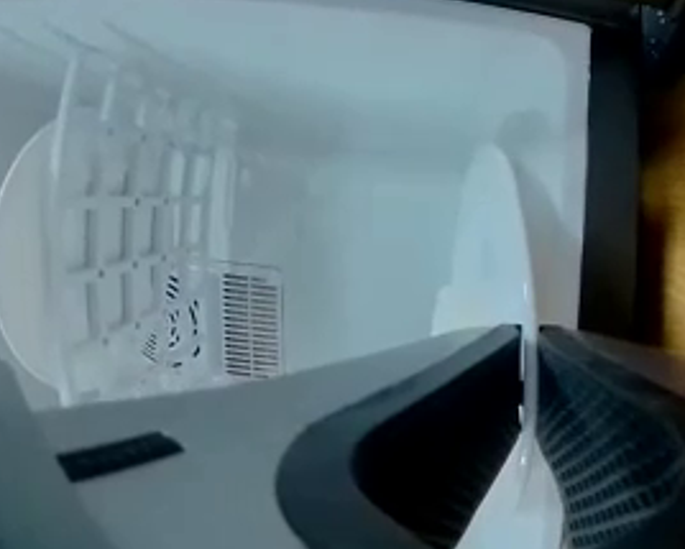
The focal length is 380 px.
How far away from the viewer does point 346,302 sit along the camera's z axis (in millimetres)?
348

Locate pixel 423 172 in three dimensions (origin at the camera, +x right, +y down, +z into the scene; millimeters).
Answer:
(62, -82, 313)

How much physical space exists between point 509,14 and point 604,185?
0.069 metres

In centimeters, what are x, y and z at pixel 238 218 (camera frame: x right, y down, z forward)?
(-8.7, -4.4, 35.1)

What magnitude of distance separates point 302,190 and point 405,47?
0.698 ft

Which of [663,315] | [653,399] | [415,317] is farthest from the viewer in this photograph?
[415,317]

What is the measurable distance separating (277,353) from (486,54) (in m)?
0.309

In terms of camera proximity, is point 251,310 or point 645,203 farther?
point 251,310

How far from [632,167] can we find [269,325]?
0.317m

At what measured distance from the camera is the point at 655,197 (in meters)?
0.123

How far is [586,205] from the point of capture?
0.353ft

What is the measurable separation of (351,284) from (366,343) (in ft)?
0.168

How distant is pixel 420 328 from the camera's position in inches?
13.31

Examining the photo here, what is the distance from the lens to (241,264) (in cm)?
35.9

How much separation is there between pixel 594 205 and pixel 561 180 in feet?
0.048

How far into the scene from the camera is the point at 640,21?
8.5cm

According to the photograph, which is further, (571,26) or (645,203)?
(645,203)

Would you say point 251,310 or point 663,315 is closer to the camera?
point 663,315

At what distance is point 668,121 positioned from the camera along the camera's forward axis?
0.107m

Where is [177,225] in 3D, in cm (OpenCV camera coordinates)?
(-13.9, -3.4, 35.2)

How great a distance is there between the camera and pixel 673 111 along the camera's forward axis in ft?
0.339

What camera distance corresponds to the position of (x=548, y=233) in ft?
0.380

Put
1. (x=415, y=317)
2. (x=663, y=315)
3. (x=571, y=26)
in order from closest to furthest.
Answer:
(x=571, y=26) → (x=663, y=315) → (x=415, y=317)
